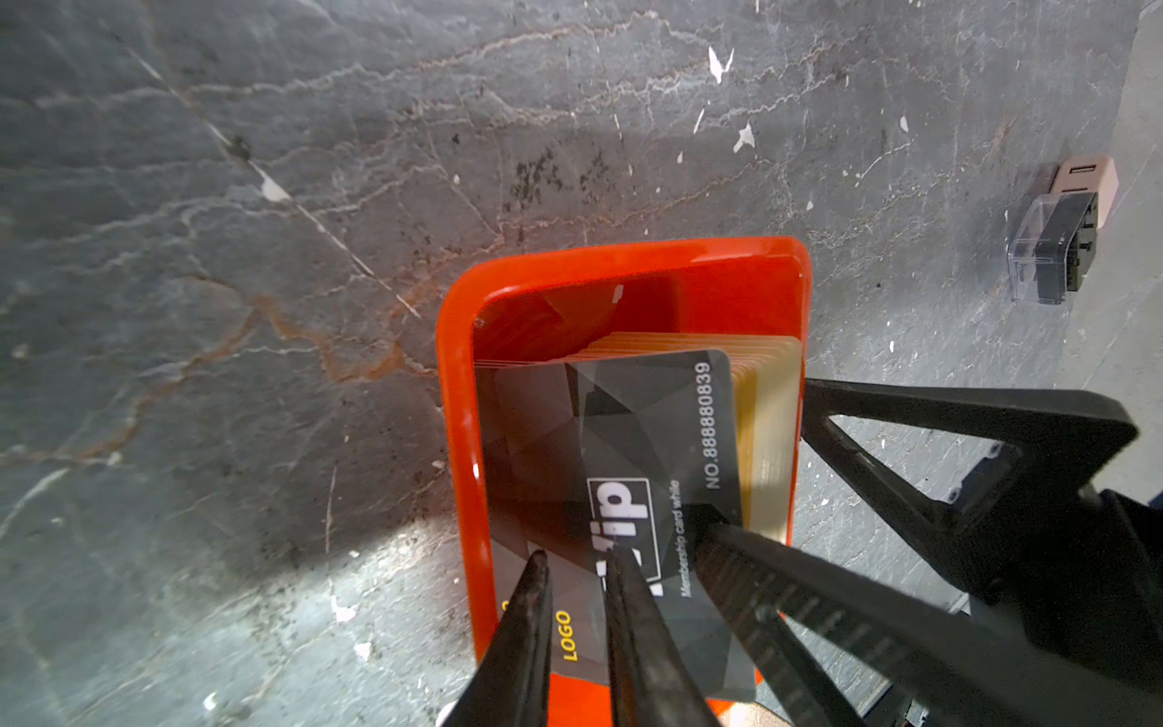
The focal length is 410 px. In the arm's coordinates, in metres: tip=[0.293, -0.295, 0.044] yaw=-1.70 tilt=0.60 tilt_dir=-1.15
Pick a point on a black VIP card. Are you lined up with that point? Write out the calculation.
Black VIP card: at (611, 458)
Where the gripper would land if it went straight down: (556, 552)
Offset right in the image: about 0.011 m
Offset up in the image: about 0.025 m
Image right, in the arm's axes = (cos(yaw), sin(yaw)) = (cos(-1.70), sin(-1.70)) = (-0.129, -0.992)
Image up, in the arm's axes = (-sin(yaw), cos(yaw)) = (0.992, -0.129)
Move = offset right * image right + offset up * image up = 0.011 * (-0.129, -0.992) + 0.025 * (0.992, -0.129) = (0.023, -0.014) m
Target = tip + move = (0.293, -0.295) + (0.023, -0.014) = (0.316, -0.309) m
Distance to move = sqrt(0.023^2 + (-0.014)^2) = 0.027 m
Lined up (within 0.02 m)? 0.027 >= 0.02, so no
